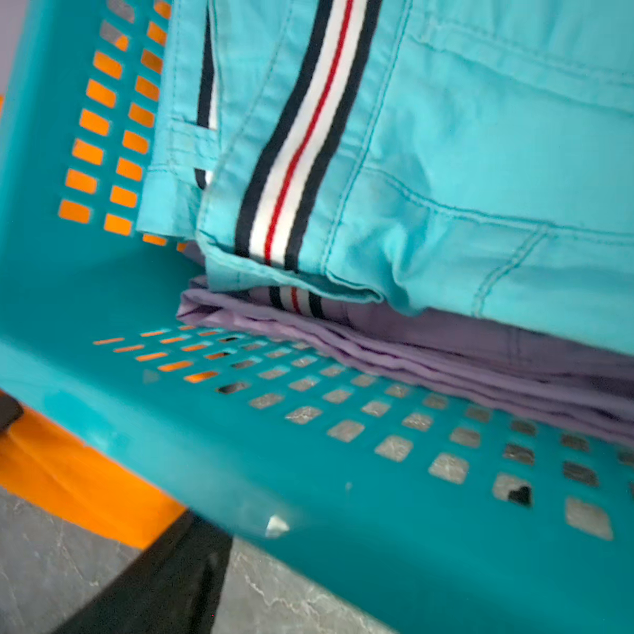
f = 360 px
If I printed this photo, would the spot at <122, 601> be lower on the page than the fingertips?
Yes.
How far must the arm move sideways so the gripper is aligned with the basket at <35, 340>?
Probably 10.1 centimeters to the left.
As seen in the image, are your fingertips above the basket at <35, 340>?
No.
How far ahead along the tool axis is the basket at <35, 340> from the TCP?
3.0 centimeters more.
